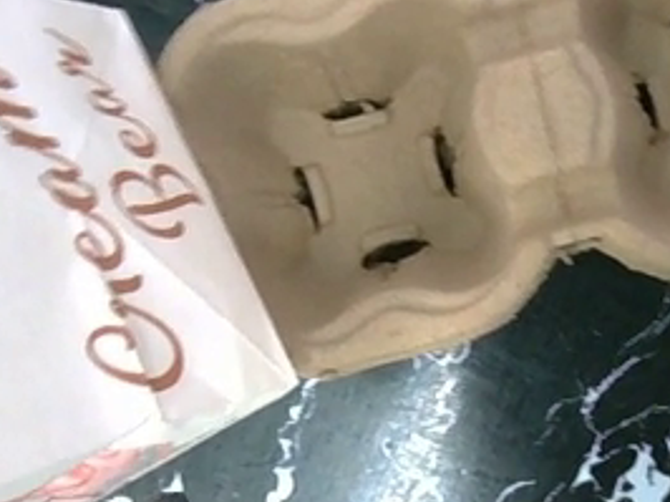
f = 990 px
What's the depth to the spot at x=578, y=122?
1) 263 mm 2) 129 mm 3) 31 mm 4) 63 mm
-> 1) 263 mm
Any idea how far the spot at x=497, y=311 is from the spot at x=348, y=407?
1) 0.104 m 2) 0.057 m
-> 1) 0.104 m
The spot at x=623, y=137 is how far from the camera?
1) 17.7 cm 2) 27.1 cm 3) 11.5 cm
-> 2) 27.1 cm
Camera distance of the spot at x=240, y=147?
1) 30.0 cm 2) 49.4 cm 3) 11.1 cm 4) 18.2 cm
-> 1) 30.0 cm
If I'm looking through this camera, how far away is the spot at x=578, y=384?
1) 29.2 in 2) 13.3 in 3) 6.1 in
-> 2) 13.3 in
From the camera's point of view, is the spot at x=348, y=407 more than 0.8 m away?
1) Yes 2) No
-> 2) No
